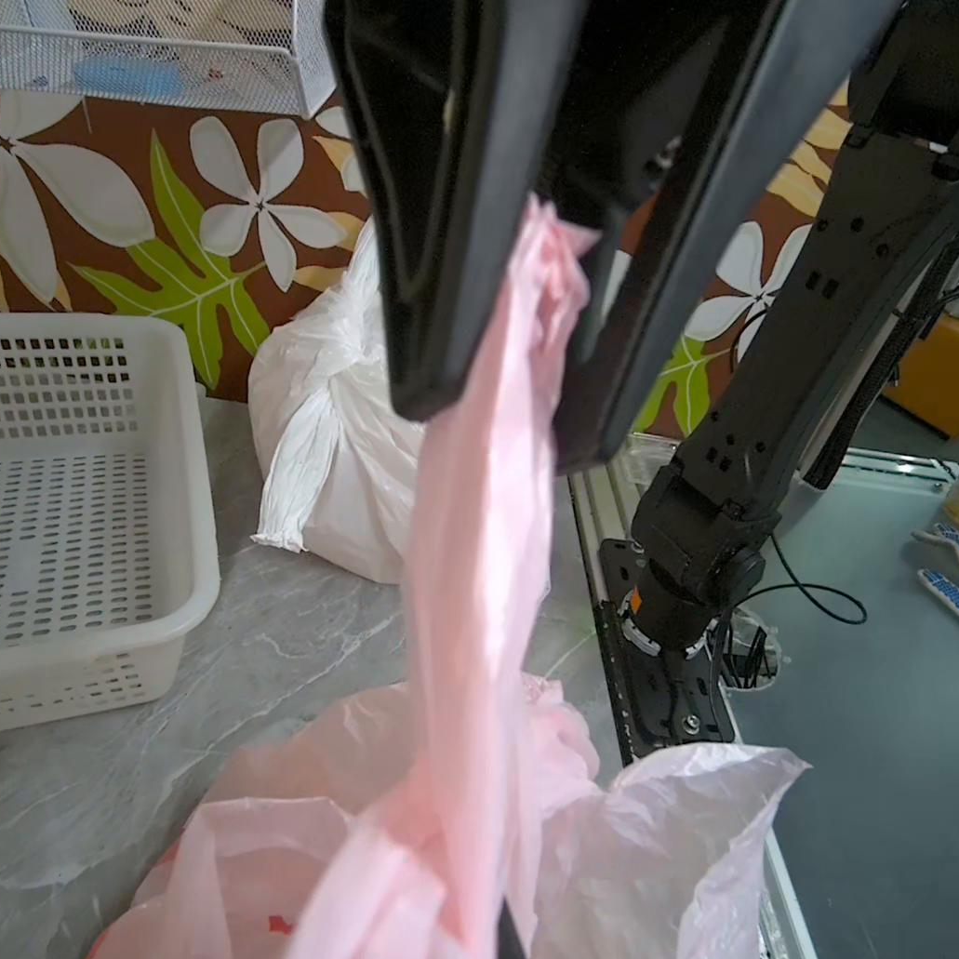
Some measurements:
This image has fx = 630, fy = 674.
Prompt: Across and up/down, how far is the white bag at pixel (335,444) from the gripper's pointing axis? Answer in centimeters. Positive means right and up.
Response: -8.7, -4.8

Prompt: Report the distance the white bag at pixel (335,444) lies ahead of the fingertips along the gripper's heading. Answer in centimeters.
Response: 36.6

